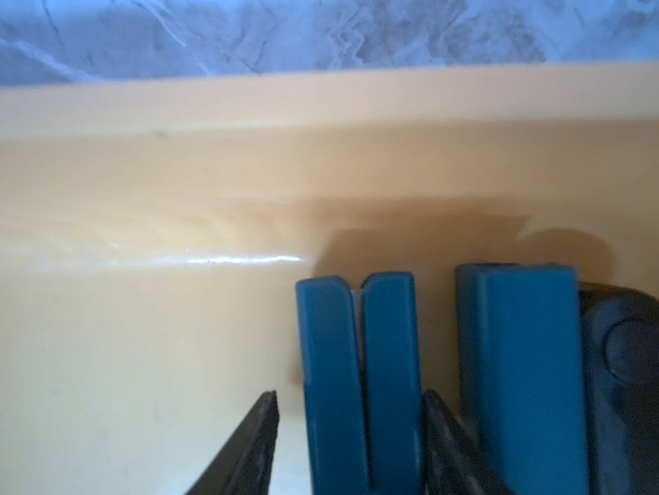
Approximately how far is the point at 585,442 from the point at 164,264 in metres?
0.152

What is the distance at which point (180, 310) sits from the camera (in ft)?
0.385

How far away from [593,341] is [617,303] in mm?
13

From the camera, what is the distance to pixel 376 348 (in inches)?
3.46

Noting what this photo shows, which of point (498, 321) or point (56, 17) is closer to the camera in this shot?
point (498, 321)

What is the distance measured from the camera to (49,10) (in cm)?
12.9

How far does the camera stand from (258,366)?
0.374ft

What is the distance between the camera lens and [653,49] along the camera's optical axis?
0.331 feet

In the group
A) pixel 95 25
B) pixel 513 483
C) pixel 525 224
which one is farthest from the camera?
pixel 95 25

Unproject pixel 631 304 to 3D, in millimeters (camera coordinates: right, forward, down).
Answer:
(89, 77, 16)

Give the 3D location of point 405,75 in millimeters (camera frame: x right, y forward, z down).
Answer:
(31, 111, -64)

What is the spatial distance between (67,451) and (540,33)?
24.3 centimetres

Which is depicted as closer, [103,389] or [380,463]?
[380,463]

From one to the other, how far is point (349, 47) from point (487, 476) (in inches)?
5.42

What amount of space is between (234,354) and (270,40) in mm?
119

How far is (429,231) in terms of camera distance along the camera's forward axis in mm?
109

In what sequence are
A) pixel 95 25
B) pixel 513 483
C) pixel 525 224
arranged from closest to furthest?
pixel 513 483 < pixel 525 224 < pixel 95 25

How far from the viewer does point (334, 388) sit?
3.37 inches

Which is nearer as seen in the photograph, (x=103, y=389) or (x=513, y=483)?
(x=513, y=483)

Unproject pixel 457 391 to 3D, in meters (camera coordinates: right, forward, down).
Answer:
(0.049, 0.106, 0.051)

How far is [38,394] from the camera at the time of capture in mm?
121

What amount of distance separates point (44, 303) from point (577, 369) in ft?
0.626

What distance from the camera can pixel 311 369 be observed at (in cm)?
8.6
